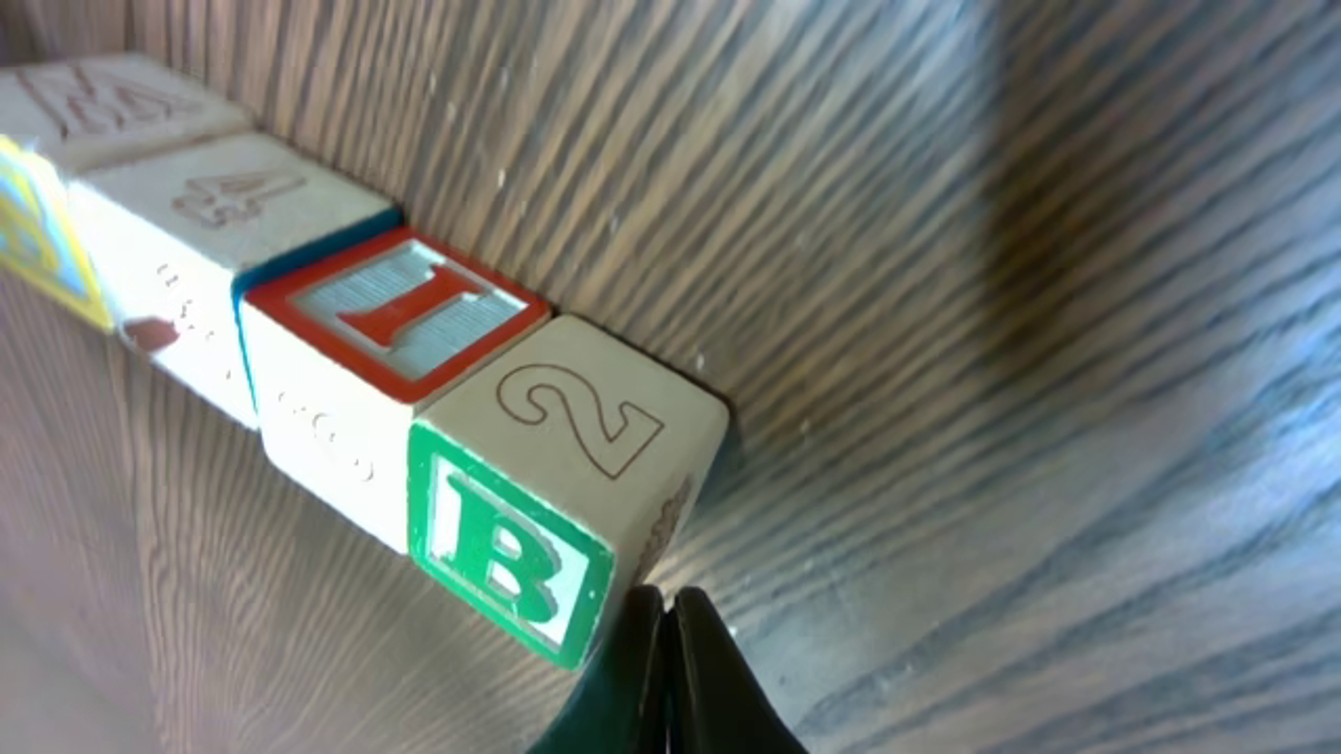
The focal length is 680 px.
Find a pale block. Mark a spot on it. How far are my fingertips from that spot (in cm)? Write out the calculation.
Where the fingertips would meet: at (663, 624), depth ≈ 9.5 cm
Pale block: at (212, 216), depth ≈ 9.5 cm
Forward = object depth - fingertip depth = 9.5 - 9.5 = 0.0 cm
Right of the fingertips ≈ -6.4 cm
Down from the fingertips ≈ -5.7 cm
Total distance = √(forward² + right² + down²) = √(0.0² + (-6.4)² + (-5.7)²) = 8.6 cm
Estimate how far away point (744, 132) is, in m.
0.077
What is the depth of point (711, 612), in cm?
8.2
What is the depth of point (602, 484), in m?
0.082
